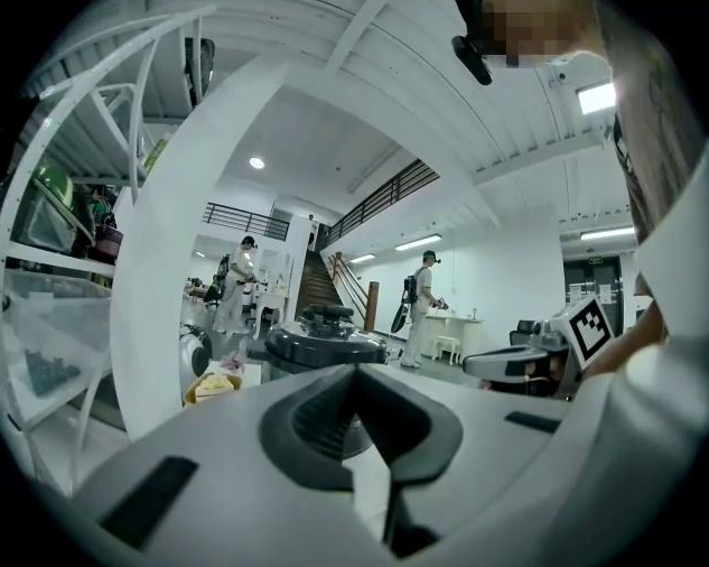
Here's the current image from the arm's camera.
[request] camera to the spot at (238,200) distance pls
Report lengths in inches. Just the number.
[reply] 207.7
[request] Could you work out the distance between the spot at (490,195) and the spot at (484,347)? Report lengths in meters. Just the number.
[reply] 2.453
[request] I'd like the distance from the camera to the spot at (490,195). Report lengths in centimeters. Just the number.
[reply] 197.3
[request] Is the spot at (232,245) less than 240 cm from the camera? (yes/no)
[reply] No
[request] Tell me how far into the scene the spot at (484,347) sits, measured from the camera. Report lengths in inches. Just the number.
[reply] 91.8
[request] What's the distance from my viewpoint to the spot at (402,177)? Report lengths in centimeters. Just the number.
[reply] 323.9
